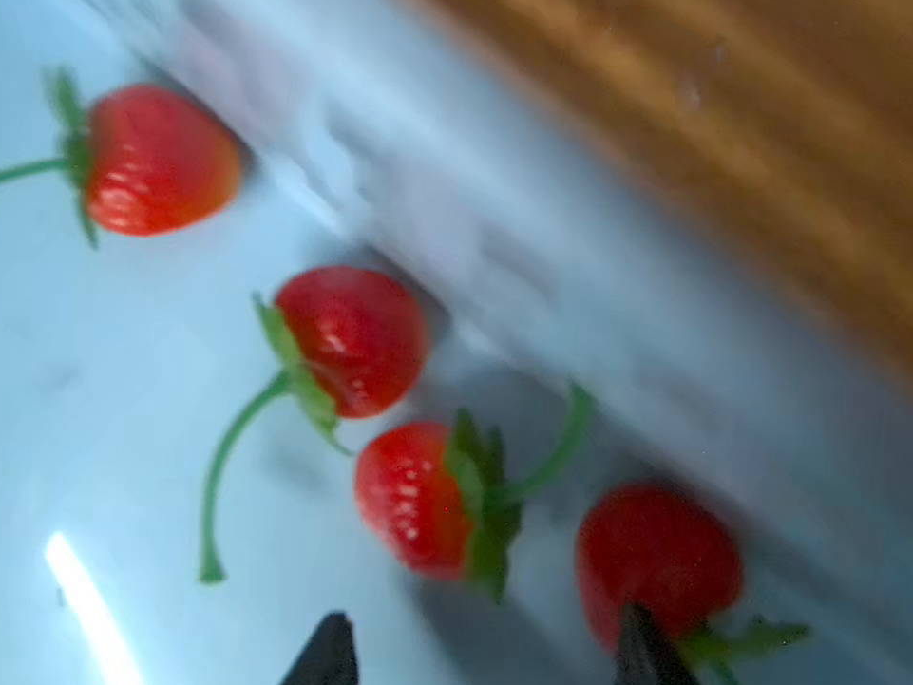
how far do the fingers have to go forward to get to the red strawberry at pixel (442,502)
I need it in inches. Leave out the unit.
0.6
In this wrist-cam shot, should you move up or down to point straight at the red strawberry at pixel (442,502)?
up
